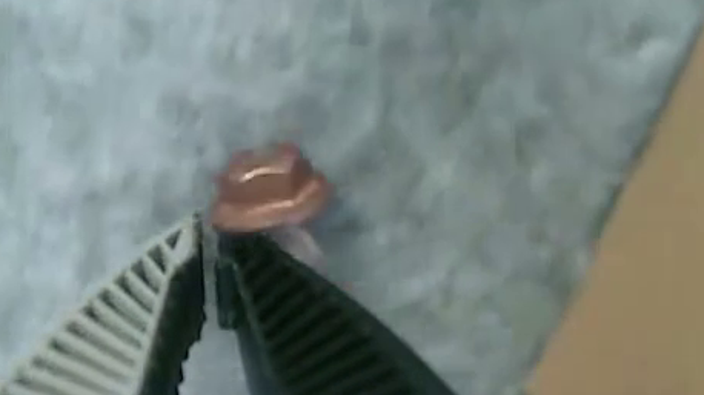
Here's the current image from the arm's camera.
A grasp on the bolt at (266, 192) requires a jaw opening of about 0.02m.
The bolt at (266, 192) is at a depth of 0.11m.
